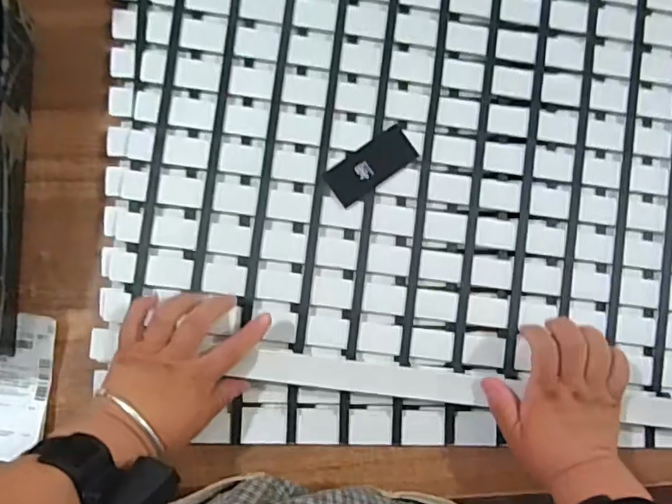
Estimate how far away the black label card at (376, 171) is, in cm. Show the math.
Endpoints: (330, 194), (407, 137)
True span: about 9.2 cm
Span in the image = sqrt((407 - 330)^2 + (194 - 137)^2) = 96 px
Focal length: about 570 px
Depth = focal length * true span / span in the image = 570 * 9.2 / 96 = 54.6 cm
